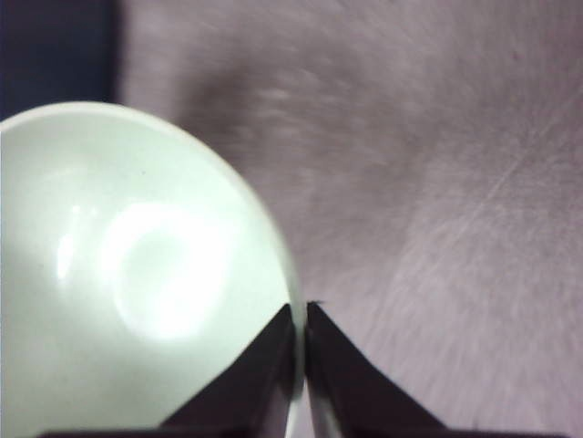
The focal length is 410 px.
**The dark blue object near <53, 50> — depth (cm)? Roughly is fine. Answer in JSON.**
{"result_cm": 23}

